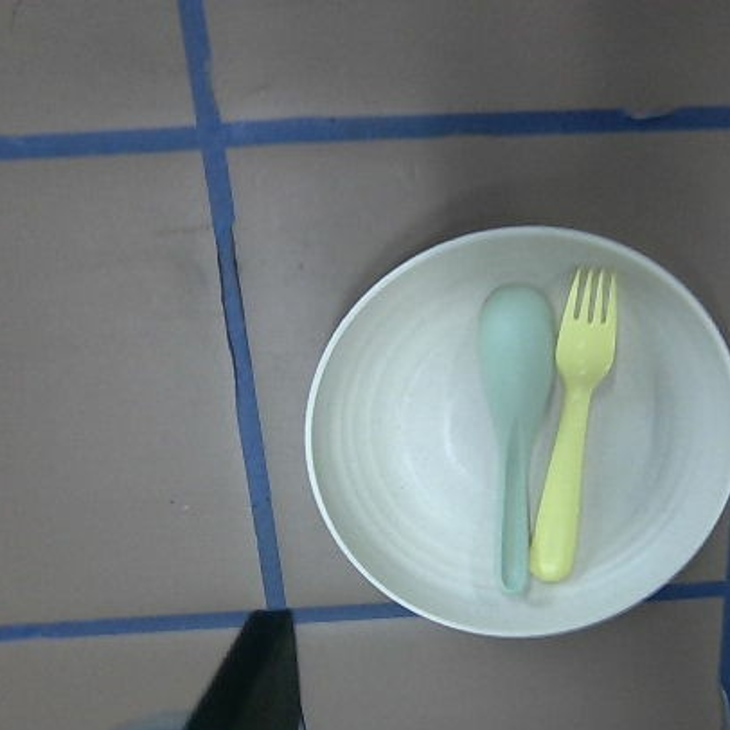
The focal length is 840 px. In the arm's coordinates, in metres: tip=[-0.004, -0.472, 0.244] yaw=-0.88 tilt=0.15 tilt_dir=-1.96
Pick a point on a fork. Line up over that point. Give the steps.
Fork: pixel (587, 340)
Going straight down, the gripper lands at: (485, 340)
Error right in the image ≈ 0.045 m
Error up in the image ≈ 0.001 m
Image right, in the arm's axes = (cos(yaw), sin(yaw)) = (cos(-0.88), sin(-0.88)) = (0.637, -0.771)
Image up, in the arm's axes = (-sin(yaw), cos(yaw)) = (0.771, 0.637)
Move = error right * image right + error up * image up = 0.045 * (0.637, -0.771) + 0.001 * (0.771, 0.637) = (0.029, -0.034) m
Goal = tip + move = (-0.004, -0.472) + (0.029, -0.034) = (0.025, -0.506) m
Length of the move = sqrt(0.029^2 + (-0.034)^2) = 0.045 m
Lined up to begin with (within 0.02 m)? 0.045 >= 0.02, so no
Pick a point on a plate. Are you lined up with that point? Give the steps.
Plate: pixel (398, 430)
Going straight down, the gripper lands at: (485, 340)
Error right in the image ≈ -0.043 m
Error up in the image ≈ -0.045 m
Image right, in the arm's axes = (cos(yaw), sin(yaw)) = (cos(-0.88), sin(-0.88)) = (0.637, -0.771)
Image up, in the arm's axes = (-sin(yaw), cos(yaw)) = (0.771, 0.637)
Move = error right * image right + error up * image up = -0.043 * (0.637, -0.771) + (-0.045) * (0.771, 0.637) = (-0.062, 0.004) m
Goal = tip + move = (-0.004, -0.472) + (-0.062, 0.004) = (-0.066, -0.468) m
Length of the move = sqrt((-0.062)^2 + 0.004^2) = 0.062 m
Lined up (within 0.02 m)? 0.062 >= 0.02, so no
